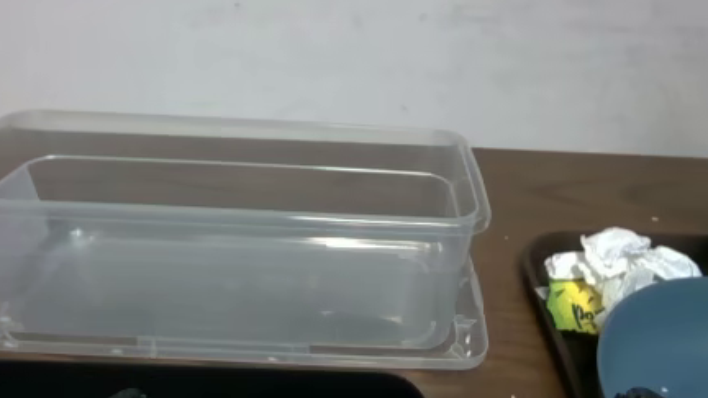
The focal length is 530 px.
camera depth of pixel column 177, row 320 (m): 0.316
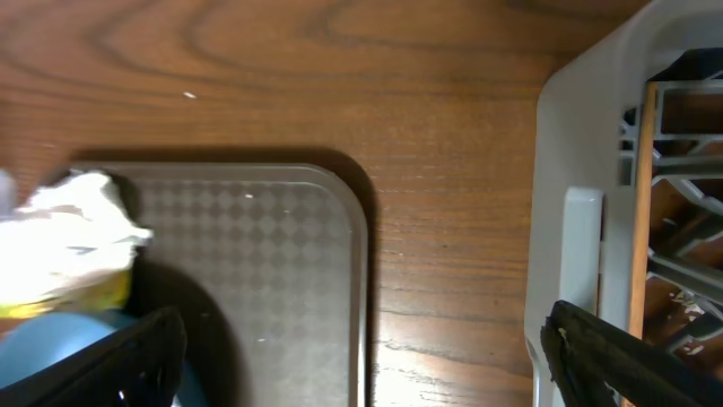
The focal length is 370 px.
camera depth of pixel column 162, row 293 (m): 0.300
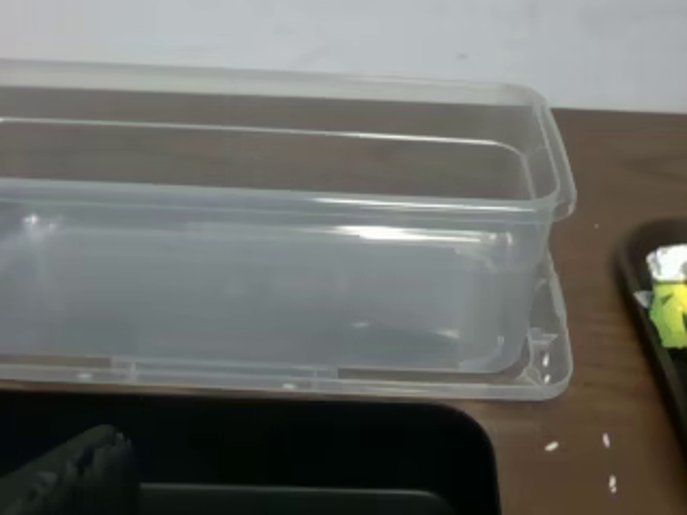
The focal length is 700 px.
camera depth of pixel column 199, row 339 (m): 0.328
